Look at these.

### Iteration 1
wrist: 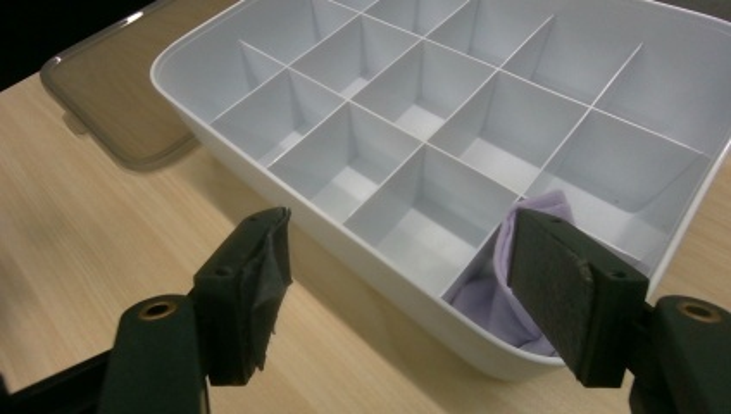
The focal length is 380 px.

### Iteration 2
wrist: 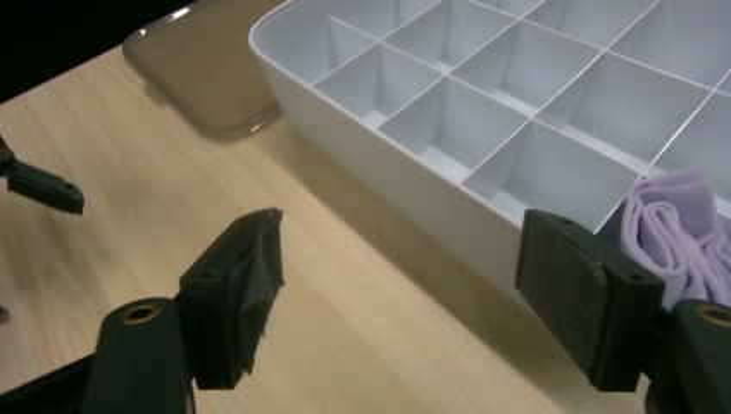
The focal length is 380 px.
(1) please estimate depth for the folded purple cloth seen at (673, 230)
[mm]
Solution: I'd estimate 153 mm.

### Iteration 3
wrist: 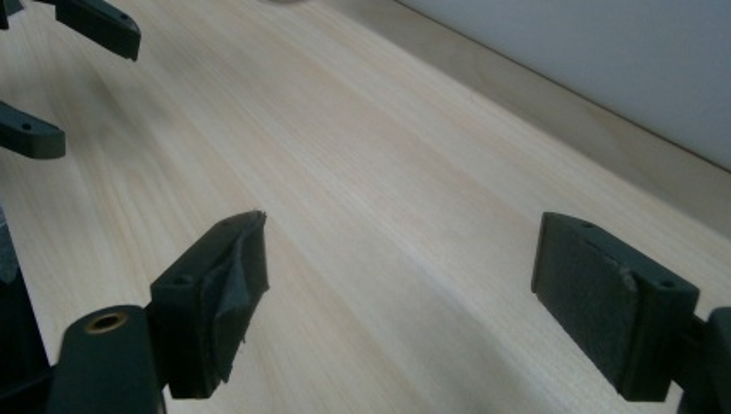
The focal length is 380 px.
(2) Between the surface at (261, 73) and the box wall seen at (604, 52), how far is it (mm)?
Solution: About 185 mm.
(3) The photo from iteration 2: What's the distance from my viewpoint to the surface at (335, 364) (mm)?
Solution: The surface at (335, 364) sits about 203 mm away.
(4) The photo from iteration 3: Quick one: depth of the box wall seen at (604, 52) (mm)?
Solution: Somewhere near 160 mm.
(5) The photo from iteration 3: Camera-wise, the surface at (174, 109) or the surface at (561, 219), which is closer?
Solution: The surface at (561, 219) is closest.
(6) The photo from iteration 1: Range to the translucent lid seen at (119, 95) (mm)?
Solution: Estimated at 360 mm.
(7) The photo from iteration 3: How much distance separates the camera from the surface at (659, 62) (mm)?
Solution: The depth is 145 mm.
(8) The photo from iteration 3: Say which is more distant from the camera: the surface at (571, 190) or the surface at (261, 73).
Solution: The surface at (261, 73) sits farther back.
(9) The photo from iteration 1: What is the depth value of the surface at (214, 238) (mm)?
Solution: 265 mm, roughly.
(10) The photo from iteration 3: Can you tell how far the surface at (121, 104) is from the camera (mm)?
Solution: It's about 239 mm away.
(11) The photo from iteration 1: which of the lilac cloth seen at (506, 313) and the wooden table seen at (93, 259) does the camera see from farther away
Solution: Looks like the wooden table.
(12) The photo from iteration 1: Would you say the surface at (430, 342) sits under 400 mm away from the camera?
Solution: Yes.
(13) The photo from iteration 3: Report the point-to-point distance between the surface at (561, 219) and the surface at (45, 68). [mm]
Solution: It's about 349 mm.
